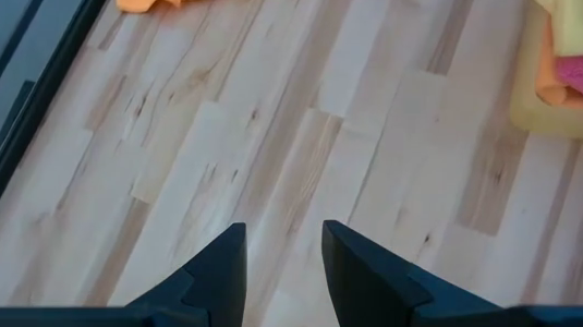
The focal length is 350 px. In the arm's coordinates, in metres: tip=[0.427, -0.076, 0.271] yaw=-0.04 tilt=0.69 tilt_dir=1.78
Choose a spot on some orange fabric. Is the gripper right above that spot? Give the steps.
Orange fabric: pixel (557, 94)
Spot straight below the gripper: (314, 274)
Gap right in the picture ≈ 0.229 m
Gap up in the picture ≈ 0.152 m
Picture right, in the arm's axes = (cos(yaw), sin(yaw)) = (cos(-0.04), sin(-0.04)) = (0.999, -0.040)
Picture up, in the arm's axes = (-sin(yaw), cos(yaw)) = (0.040, 0.999)
Move = gap right × picture right + gap up × picture up = 0.229 × (0.999, -0.040) + 0.152 × (0.040, 0.999) = (0.235, 0.143) m
Target = tip + move = (0.427, -0.076) + (0.235, 0.143) = (0.662, 0.067) m
Distance to move = √(0.235² + 0.143²) = 0.275 m
Lined up (within 0.02 m)? 0.275 ≥ 0.02, so no
